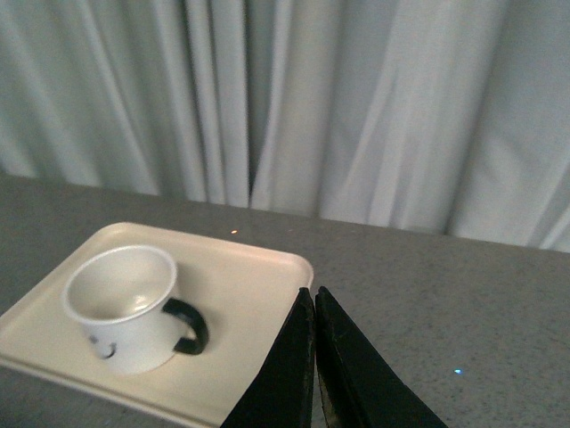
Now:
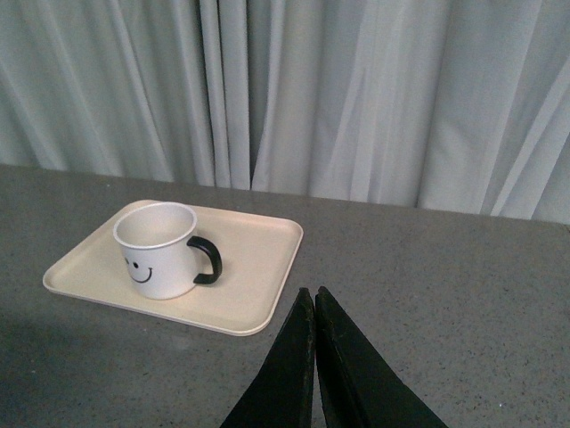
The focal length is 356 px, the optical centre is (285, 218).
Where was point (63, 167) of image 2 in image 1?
[32, 172]
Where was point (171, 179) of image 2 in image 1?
[155, 191]
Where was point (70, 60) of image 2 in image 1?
[26, 49]
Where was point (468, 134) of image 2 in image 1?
[525, 153]
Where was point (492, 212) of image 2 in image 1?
[542, 244]
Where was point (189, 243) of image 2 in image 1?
[164, 310]
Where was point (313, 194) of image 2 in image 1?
[323, 216]
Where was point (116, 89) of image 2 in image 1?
[86, 86]
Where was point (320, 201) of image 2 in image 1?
[332, 225]
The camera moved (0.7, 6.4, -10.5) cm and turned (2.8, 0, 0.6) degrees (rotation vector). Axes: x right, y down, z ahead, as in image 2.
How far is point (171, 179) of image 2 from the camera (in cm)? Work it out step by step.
Match in image 1: (155, 191)
Lens distortion: small
Corrected for the turn = (155, 191) rotated by (-2.8, 0, -0.6) degrees = (155, 210)
Shift in y = 210 − 179 = 31 px
Pixels from centre = 210 − 218 = -8 px
Depth = (focal length × move down − pixels from centre × move ahead) / shift = (356 × 6.4 − (-8) × (-10.5)) / 31 = (2278.4 − 84) / 31 = 2194.4 / 31 = 70.8 cm
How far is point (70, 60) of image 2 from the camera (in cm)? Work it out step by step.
Match in image 1: (26, 49)
Lens distortion: small
Corrected for the turn = (26, 49) rotated by (-2.8, 0, -0.6) degrees = (30, 72)
Shift in x = 30 − 70 = -40 px
Pixels from centre = 30 − 285 = -255 px
Depth = (focal length × move right − pixels from centre × move ahead) / shift = (356 × 0.7 − (-255) × (-10.5)) / (-40) = (249.2 − 2677.5) / (-40) = -2428.3 / (-40) = 60.7 cm
